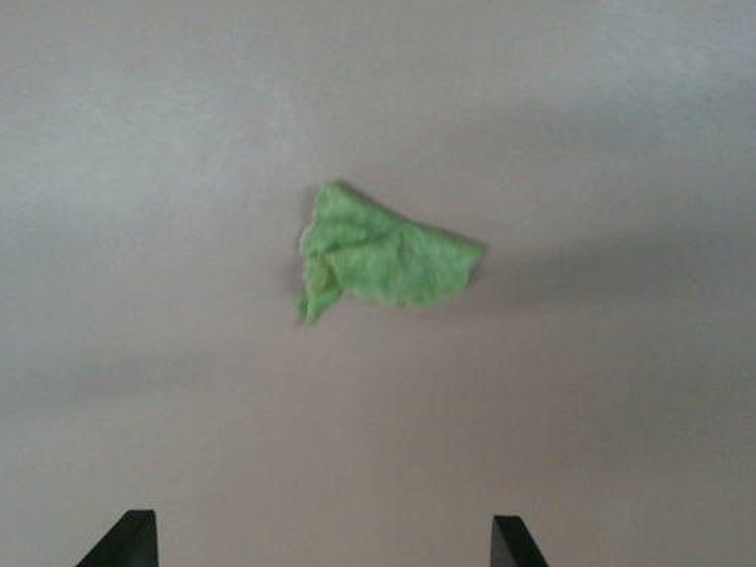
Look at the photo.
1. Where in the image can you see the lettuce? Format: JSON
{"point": [384, 255]}
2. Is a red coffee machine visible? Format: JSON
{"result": false}
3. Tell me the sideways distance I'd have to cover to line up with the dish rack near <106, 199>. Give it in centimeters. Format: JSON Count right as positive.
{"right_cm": null}
